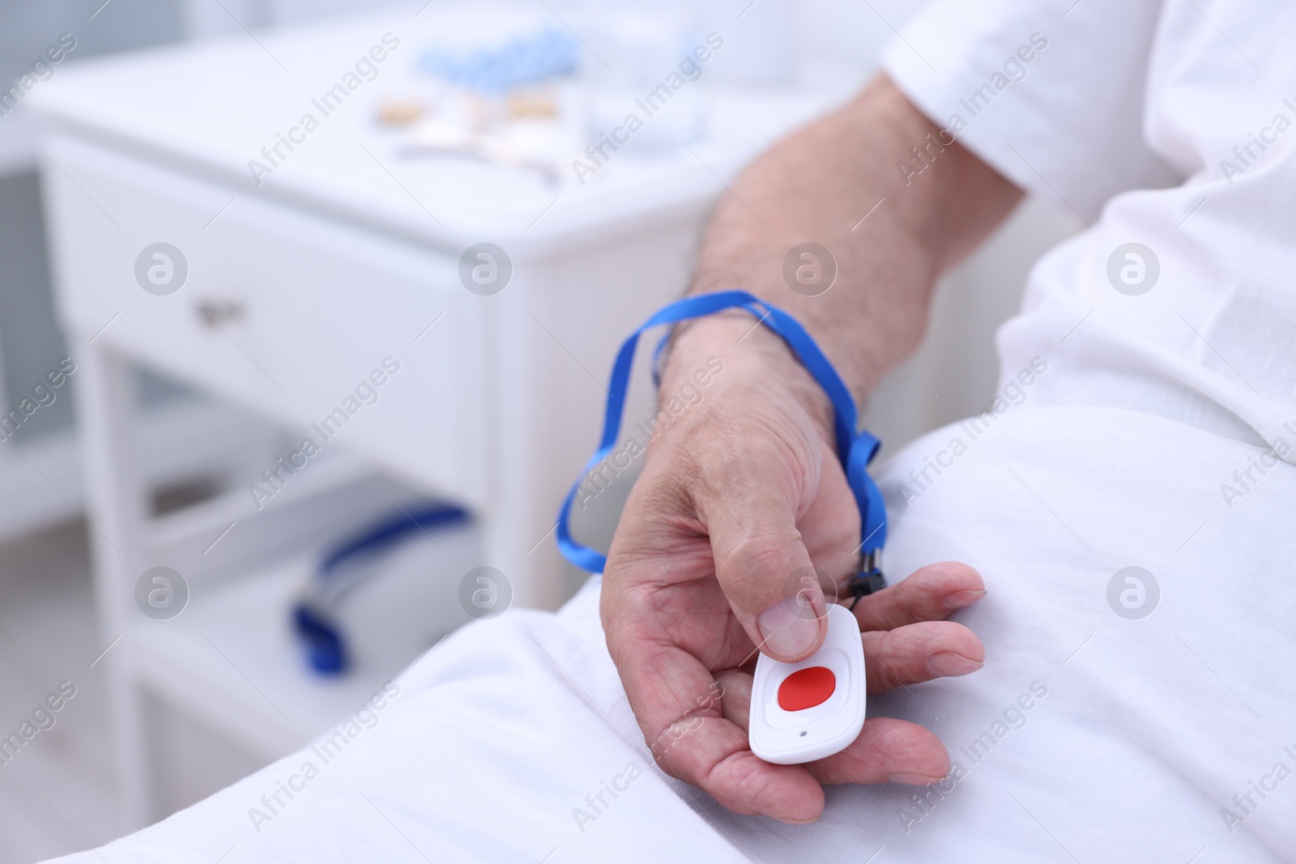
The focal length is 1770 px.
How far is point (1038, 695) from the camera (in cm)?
64.4
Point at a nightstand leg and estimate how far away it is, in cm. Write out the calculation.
Location: (118, 559)
Edge pixels: (103, 350), (134, 828)
Span in the image = sqrt((134 - 103)^2 + (828 - 350)^2) = 479 px
Physical span: about 34.7 cm
Depth = focal length * physical span / span in the image = 1770 * 34.7 / 479 = 128.2 cm
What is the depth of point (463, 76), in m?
1.245
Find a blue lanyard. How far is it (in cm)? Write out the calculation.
Location: (822, 375)
Edge pixels: (609, 390), (874, 455)
Span in the image = sqrt((874 - 609)^2 + (455 - 390)^2) = 273 px
Physical span: about 12.1 cm
Depth = focal length * physical span / span in the image = 1770 * 12.1 / 273 = 78.5 cm
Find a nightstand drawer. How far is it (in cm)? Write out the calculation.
Location: (275, 312)
Edge pixels: (45, 192), (485, 410)
Span in the image = sqrt((485 - 45)^2 + (410 - 192)^2) = 491 px
Physical span: about 29.9 cm
Depth = focal length * physical span / span in the image = 1770 * 29.9 / 491 = 107.8 cm
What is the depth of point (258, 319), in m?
1.096
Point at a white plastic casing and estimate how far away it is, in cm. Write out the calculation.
Location: (820, 718)
Edge pixels: (769, 760), (859, 623)
Span in the image = sqrt((859 - 769)^2 + (760 - 623)^2) = 164 px
Physical span: about 5.8 cm
Depth = focal length * physical span / span in the image = 1770 * 5.8 / 164 = 62.6 cm
